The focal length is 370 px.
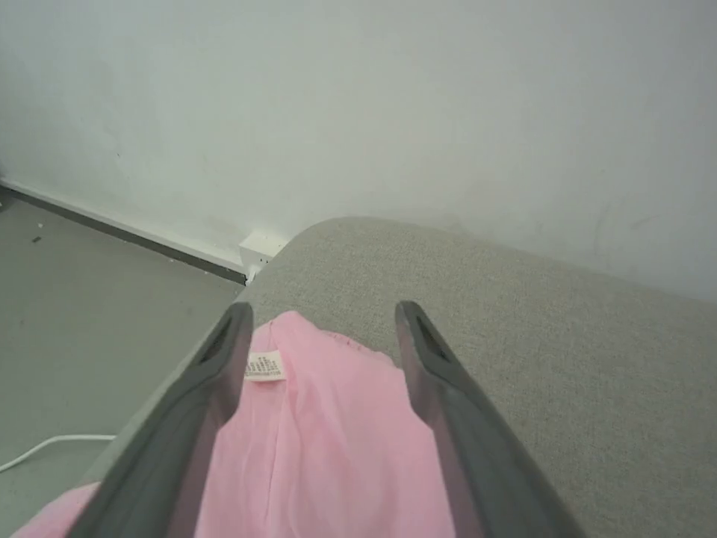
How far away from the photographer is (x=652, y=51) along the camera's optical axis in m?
0.311

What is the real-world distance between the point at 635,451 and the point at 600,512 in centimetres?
4.8

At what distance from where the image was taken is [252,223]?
71.8 centimetres

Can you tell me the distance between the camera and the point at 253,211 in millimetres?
694

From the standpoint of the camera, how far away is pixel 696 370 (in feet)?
0.884

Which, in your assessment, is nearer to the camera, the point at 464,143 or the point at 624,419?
the point at 624,419

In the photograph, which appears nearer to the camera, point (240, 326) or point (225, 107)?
point (240, 326)

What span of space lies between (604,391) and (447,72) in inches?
13.06

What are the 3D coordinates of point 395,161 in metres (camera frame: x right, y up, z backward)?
(0.049, 0.143, -0.493)

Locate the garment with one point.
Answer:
(325, 456)

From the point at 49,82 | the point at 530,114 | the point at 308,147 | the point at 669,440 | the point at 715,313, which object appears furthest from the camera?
the point at 49,82

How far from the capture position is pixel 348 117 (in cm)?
48.1

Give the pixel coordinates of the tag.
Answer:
[265,366]

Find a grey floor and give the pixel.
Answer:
[10,359]

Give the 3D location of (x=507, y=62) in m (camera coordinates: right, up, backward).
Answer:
(0.147, 0.205, -0.364)

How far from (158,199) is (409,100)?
2.143 feet

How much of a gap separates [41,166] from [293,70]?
859 millimetres

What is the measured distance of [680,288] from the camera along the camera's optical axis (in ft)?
1.409

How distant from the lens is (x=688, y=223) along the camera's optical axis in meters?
0.385

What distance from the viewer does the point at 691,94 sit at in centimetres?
31.8
